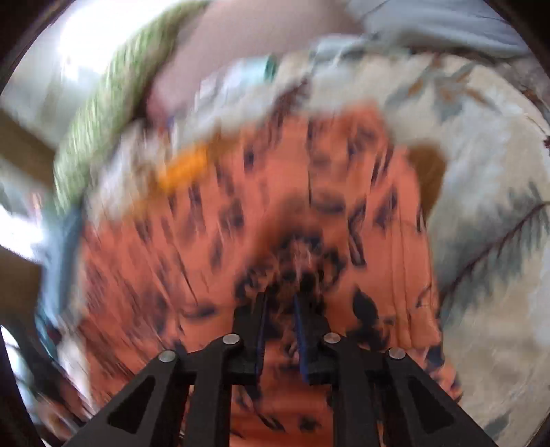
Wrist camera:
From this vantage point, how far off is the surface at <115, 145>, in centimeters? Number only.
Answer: 39.9
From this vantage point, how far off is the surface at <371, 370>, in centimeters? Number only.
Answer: 6.1
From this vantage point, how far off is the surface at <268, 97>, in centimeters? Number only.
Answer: 25.4
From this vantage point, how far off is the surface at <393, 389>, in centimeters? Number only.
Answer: 5.0
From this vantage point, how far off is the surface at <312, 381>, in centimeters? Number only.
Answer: 6.4
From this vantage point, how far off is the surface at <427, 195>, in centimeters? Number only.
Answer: 12.9
